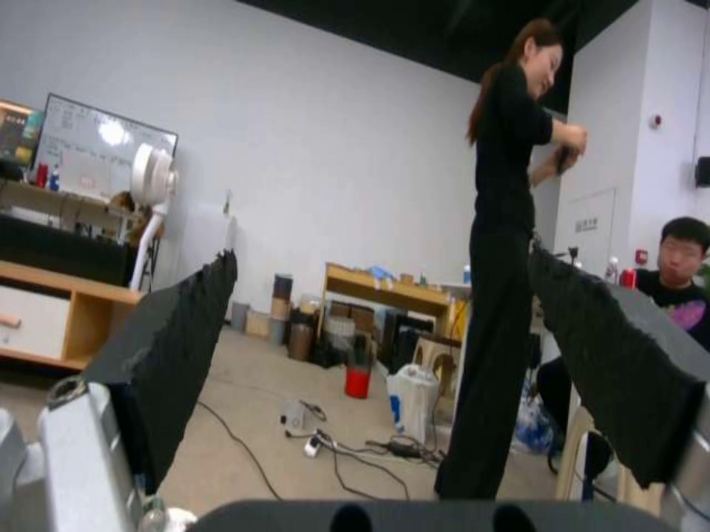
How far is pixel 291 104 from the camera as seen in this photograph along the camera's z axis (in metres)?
4.895

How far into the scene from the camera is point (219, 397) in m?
2.041

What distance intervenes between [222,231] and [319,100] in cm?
188.5

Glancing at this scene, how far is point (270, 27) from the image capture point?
16.121 ft

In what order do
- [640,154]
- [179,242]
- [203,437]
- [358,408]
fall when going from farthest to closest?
[179,242]
[640,154]
[358,408]
[203,437]

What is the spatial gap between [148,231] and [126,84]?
326.1cm

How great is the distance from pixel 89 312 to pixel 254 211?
3.228m

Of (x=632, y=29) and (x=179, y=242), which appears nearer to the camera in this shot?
(x=632, y=29)

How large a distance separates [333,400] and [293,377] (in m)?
0.506

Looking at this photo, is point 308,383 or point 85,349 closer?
point 85,349

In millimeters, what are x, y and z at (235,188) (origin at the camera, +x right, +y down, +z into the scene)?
(-1560, -740, 4713)

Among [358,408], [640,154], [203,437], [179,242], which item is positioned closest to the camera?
[203,437]

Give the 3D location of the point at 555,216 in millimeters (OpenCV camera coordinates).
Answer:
(3023, -529, 5376)

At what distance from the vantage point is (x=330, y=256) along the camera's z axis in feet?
15.985

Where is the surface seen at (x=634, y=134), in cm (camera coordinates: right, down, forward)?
(265.3, -91.1, 338.8)

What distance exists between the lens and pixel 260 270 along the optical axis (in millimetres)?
4707

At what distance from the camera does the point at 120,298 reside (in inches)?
59.98

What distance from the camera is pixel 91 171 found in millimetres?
2656

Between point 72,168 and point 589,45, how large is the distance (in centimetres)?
520.8

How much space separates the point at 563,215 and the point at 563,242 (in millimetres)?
251

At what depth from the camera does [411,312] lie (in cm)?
433.0

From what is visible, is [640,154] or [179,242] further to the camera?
[179,242]

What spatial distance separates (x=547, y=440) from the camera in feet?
7.879
